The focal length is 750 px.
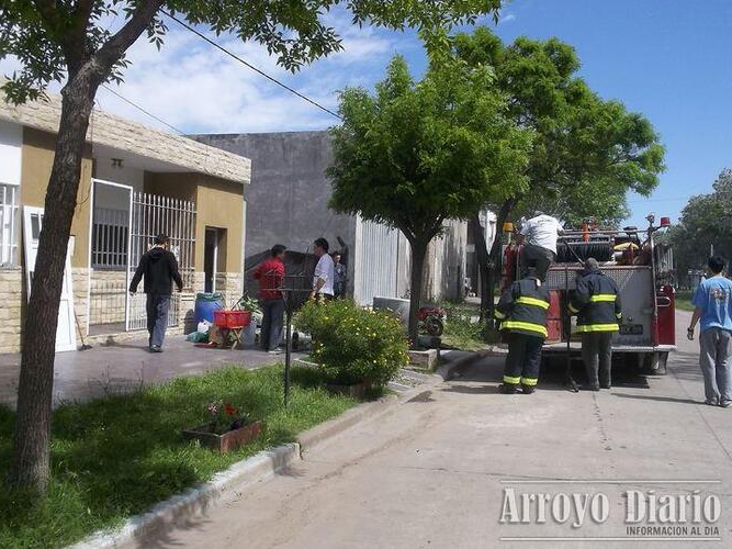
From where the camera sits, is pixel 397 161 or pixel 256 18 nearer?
pixel 256 18

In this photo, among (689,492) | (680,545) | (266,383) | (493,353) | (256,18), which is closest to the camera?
(680,545)

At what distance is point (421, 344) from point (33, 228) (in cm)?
627

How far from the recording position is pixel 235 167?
15104 millimetres

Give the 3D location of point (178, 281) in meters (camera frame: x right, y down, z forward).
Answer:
(-2.71, 0.10, 10.81)

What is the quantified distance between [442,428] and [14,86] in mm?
5074

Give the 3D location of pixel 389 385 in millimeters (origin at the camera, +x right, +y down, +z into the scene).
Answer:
(305, 1472, 9883)

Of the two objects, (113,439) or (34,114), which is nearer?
(113,439)

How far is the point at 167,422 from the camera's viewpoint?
653 centimetres

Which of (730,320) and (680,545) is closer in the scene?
(680,545)

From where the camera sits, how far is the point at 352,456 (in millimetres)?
6726

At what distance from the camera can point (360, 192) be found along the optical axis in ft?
35.9

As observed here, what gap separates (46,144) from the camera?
1054cm

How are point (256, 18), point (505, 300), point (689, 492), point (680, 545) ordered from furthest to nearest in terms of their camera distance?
1. point (505, 300)
2. point (256, 18)
3. point (689, 492)
4. point (680, 545)

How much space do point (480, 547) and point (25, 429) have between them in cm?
280

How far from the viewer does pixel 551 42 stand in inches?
750

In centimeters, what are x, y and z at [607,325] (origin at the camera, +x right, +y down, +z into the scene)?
(322, 68, 998)

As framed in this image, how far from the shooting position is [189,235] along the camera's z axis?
45.4ft

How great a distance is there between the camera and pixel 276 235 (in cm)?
1918

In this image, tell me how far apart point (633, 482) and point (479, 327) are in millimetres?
11007

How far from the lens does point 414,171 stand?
10720mm

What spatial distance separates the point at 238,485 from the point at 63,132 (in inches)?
110

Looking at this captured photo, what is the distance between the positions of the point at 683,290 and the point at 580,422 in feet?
248
